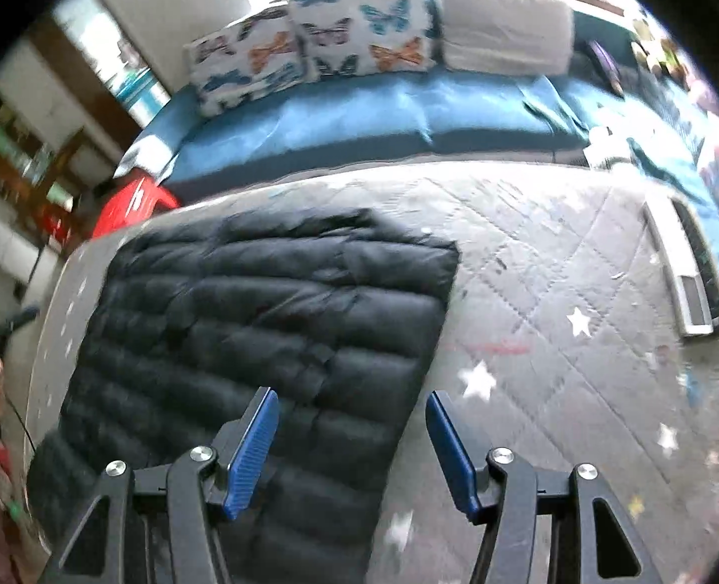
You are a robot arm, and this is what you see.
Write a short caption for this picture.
A gripper reaches over a black puffy garment spread on a star-patterned mat in front of a blue sofa.
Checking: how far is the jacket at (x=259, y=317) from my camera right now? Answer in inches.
7.6
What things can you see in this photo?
I can see a black puffy quilted item, a gray mat with white stars, a blue sofa with cushions, a red object and two gripper fingers.
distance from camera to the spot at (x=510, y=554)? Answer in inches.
1.5
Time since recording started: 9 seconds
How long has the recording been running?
9 seconds
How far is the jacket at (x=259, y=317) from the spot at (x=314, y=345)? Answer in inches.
1.8
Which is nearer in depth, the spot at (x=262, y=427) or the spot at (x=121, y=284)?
spot at (x=262, y=427)
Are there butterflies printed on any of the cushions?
Yes, there are colorful butterflies on the cushions on the sofa.
